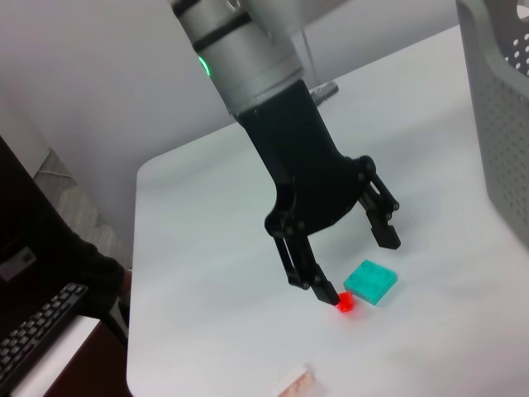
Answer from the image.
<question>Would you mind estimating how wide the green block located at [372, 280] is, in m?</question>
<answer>I'd estimate 0.03 m.</answer>
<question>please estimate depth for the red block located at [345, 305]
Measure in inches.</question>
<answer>16 in from the camera.</answer>
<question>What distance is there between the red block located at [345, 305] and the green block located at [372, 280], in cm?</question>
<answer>Best guess: 3 cm.</answer>
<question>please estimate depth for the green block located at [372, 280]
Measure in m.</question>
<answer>It's roughly 0.41 m from the lens.</answer>
